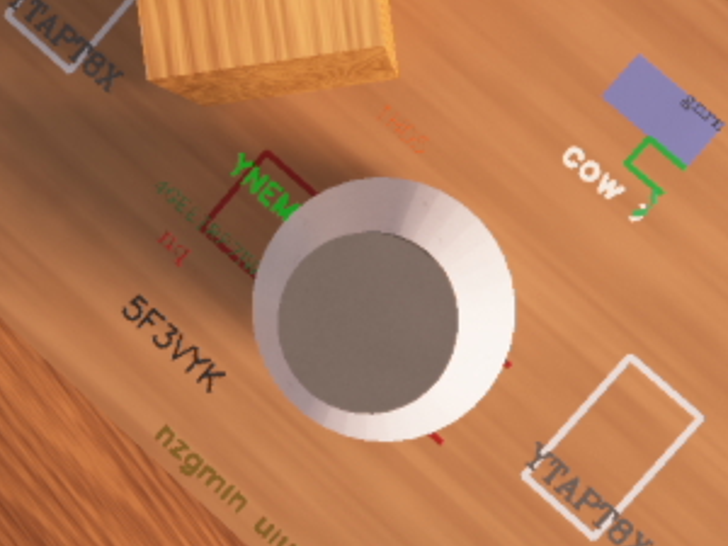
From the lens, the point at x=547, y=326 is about 28.2 cm away.
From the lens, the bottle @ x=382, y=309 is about 18.1 cm away.
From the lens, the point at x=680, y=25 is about 27.6 cm away.
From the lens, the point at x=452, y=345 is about 18.0 cm away.
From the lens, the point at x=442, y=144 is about 28.2 cm away.
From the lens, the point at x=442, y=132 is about 28.2 cm away.
